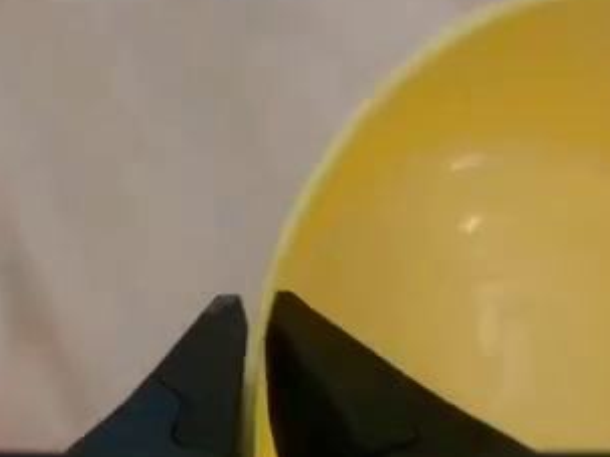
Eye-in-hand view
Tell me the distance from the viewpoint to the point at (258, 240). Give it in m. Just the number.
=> 0.176
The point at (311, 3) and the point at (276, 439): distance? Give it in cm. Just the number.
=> 12.9
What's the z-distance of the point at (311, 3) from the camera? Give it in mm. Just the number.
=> 184
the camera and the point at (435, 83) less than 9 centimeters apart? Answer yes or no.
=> No.
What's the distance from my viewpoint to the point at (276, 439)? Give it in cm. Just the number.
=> 9.6
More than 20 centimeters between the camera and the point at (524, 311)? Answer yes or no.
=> No.
